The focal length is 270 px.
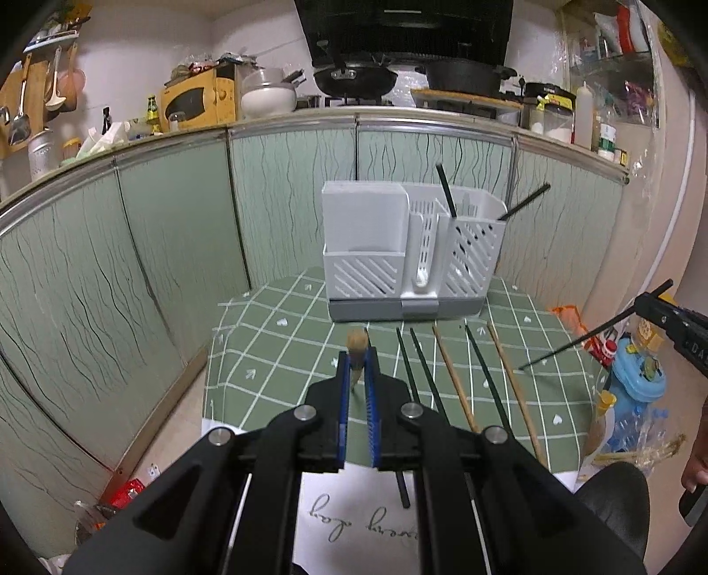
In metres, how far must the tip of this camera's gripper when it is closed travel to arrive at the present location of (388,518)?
0.169

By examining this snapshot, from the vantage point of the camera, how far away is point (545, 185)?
242 millimetres

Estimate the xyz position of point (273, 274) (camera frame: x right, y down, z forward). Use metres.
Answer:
(-0.317, -0.076, 1.028)

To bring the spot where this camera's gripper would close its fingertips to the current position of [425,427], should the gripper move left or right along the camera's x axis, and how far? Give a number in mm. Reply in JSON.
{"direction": "right", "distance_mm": 20}

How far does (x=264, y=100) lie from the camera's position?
65.0 cm

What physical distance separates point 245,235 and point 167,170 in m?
0.424

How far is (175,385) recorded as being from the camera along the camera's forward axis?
0.691m

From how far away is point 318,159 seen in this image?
0.738 meters

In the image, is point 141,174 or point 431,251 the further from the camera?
point 141,174

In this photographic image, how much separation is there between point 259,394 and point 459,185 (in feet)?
2.322

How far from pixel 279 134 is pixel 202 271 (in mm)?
502

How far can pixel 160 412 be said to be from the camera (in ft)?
2.020

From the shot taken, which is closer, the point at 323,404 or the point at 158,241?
the point at 323,404

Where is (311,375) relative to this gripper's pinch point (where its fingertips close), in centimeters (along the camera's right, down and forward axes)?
(-5.1, 6.2, 18.4)

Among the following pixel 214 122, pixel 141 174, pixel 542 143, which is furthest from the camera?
pixel 214 122

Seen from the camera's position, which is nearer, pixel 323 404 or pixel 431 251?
pixel 323 404

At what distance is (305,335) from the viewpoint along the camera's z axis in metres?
0.371

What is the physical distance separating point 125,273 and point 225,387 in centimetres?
47.7

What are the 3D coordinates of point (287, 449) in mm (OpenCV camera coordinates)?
(-17, 39, 60)

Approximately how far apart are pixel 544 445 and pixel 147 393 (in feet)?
2.907

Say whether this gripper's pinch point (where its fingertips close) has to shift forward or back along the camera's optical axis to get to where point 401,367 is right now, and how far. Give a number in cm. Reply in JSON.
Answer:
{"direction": "forward", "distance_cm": 19.3}

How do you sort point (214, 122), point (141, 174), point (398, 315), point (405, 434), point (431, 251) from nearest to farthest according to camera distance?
point (405, 434), point (431, 251), point (398, 315), point (141, 174), point (214, 122)

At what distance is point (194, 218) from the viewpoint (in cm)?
70.9

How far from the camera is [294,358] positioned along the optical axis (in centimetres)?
33.6

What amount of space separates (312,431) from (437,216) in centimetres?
29.5

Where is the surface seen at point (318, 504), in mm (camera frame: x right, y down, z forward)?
(-32, 184, 185)

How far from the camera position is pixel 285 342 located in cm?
35.8
